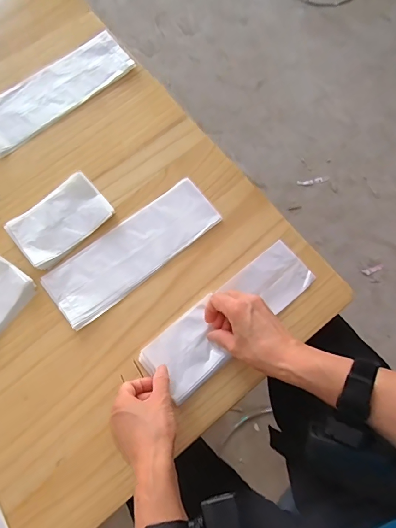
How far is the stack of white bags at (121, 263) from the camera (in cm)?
50.7
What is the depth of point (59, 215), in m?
0.50
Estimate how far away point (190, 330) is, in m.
0.47
